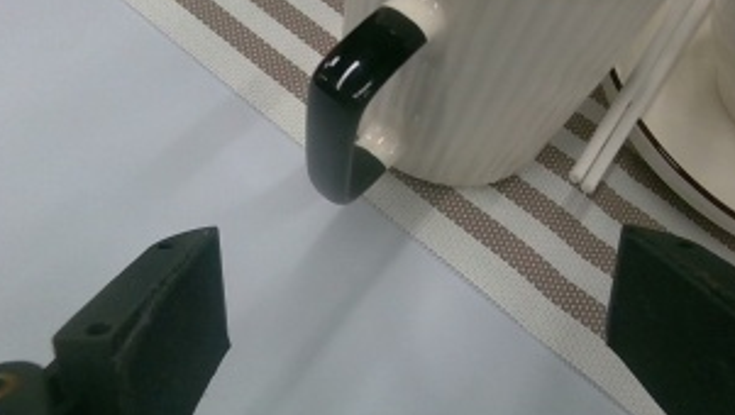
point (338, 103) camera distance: 0.11 meters.
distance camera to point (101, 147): 0.19 meters.
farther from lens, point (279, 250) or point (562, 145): Point (562, 145).
